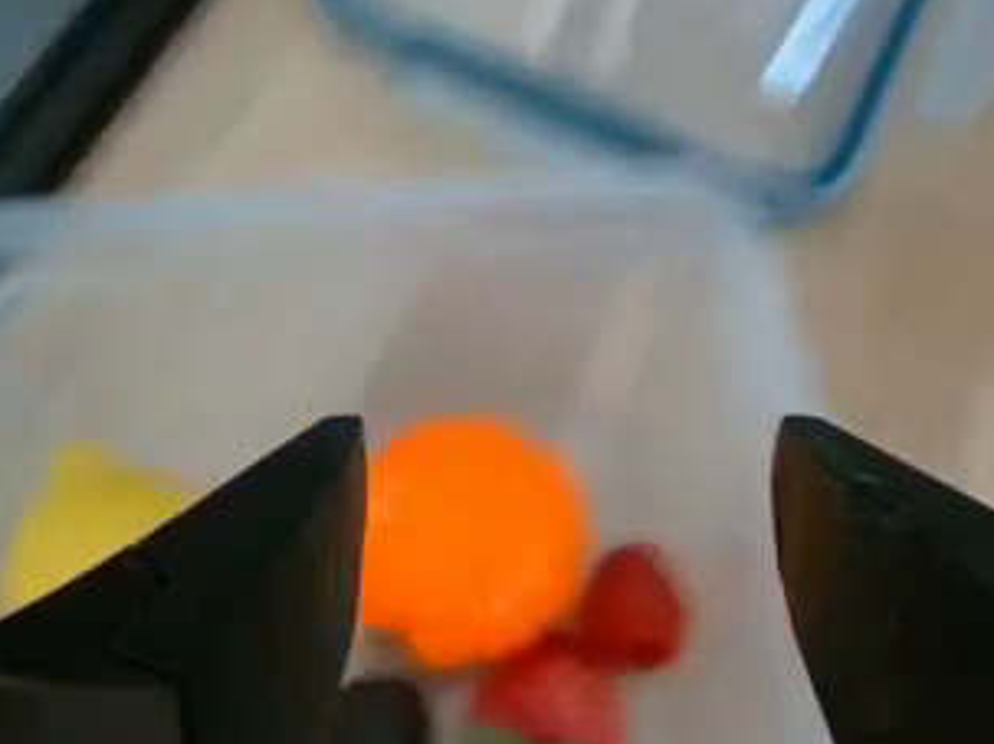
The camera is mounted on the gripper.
Relative to the red strawberry at pixel <634, 614>, the yellow toy fruit at pixel <100, 503> is, in the camera's directions, 10.6 centimetres left, 2.5 centimetres up and 0.9 centimetres back.
Moving the red strawberry at pixel <634, 614> over to the orange ridged toy requires a horizontal shift in the frame to the left.
